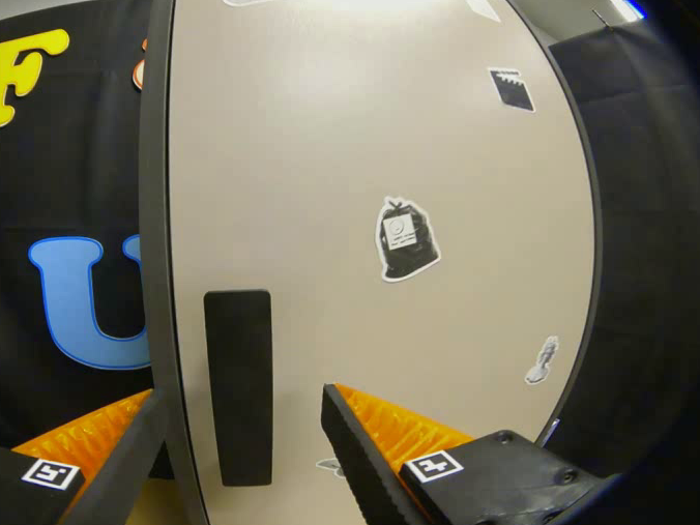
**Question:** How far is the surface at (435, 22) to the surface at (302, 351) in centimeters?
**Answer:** 29.9 cm.

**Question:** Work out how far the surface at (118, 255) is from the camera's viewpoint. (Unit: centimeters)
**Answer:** 48.8 cm.

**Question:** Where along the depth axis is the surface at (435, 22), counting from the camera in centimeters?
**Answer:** 20.6 cm.

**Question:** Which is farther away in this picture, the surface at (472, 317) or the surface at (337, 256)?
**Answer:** The surface at (472, 317).

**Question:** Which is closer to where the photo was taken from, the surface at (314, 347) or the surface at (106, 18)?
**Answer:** The surface at (314, 347).

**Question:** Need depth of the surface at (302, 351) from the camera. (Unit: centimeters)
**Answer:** 18.5 cm.

